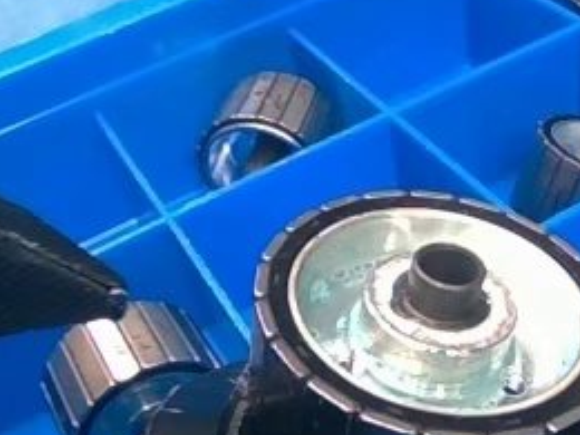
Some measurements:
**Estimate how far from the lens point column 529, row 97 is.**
Depth: 8.5 inches.

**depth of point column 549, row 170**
7.6 inches from the camera.

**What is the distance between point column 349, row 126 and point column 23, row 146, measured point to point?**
About 3.0 inches.

